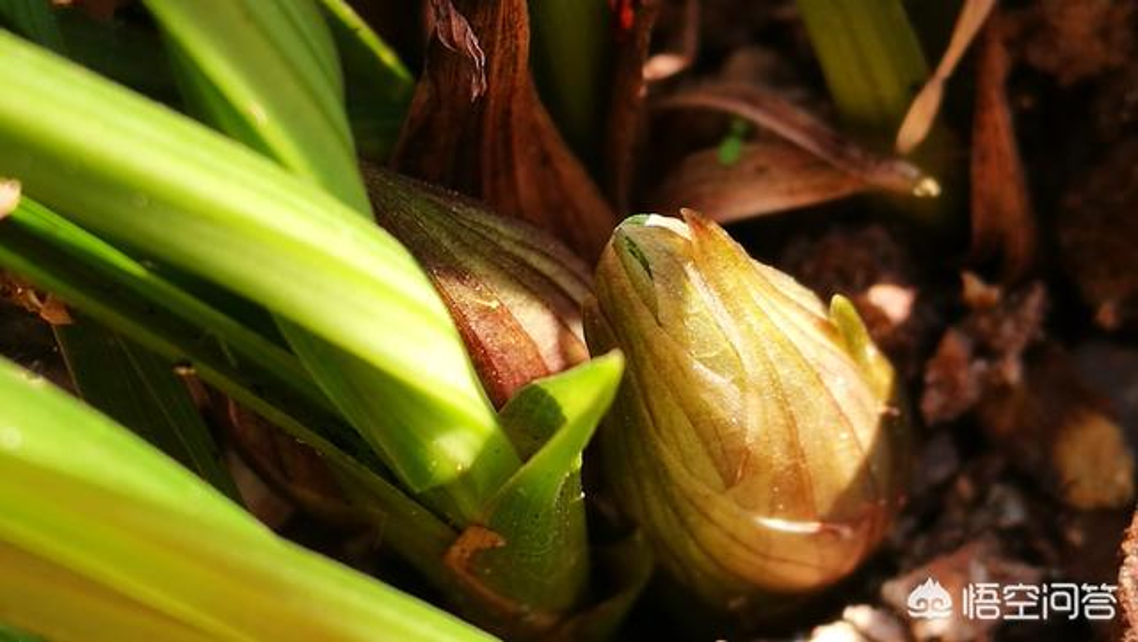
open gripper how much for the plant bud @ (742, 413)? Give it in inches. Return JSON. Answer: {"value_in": 0.7}
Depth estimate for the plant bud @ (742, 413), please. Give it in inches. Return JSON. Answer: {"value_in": 5.5}
